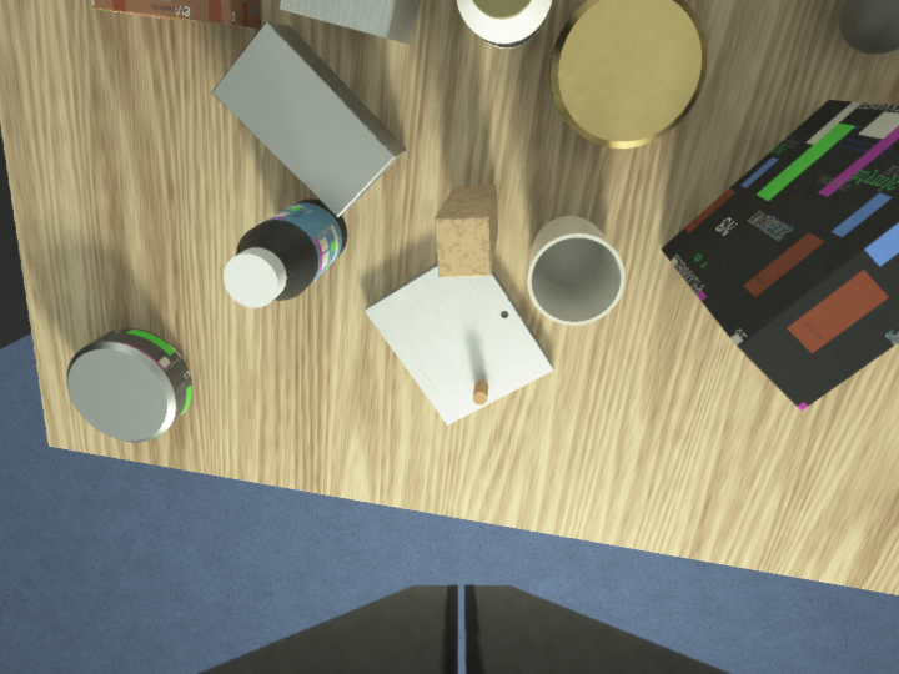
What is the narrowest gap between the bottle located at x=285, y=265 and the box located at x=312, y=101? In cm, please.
1.0
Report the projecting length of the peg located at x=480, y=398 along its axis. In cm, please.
1.9
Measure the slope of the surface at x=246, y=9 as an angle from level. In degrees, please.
90
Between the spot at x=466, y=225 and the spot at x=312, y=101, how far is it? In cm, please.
12.7
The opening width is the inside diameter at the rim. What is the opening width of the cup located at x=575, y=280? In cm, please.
5.1
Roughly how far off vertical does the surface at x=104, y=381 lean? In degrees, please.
90
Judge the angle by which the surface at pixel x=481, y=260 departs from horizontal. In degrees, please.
0
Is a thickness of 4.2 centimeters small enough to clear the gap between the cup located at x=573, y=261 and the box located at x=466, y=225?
No
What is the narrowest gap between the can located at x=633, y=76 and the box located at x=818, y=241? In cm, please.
5.9
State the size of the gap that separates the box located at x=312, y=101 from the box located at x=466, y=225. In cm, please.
3.8
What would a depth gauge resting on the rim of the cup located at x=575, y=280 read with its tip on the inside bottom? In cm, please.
6.0
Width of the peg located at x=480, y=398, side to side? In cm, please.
1.0
